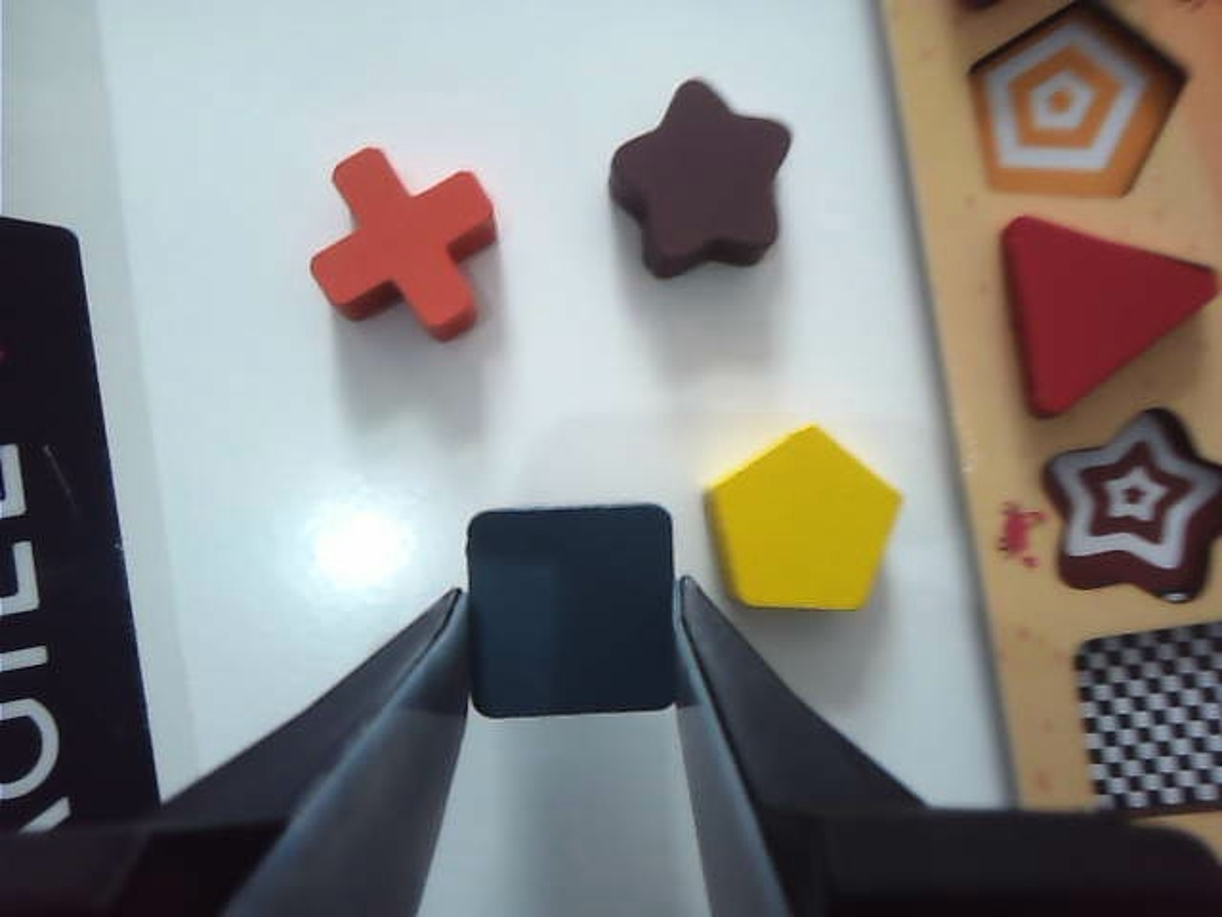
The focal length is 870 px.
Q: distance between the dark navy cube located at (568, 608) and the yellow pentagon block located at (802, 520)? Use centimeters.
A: 5.0 centimetres.
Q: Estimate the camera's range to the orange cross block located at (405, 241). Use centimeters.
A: 15.4 centimetres.
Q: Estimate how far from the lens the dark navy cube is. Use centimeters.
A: 13.2 centimetres.
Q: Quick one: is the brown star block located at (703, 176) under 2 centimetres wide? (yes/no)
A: No.
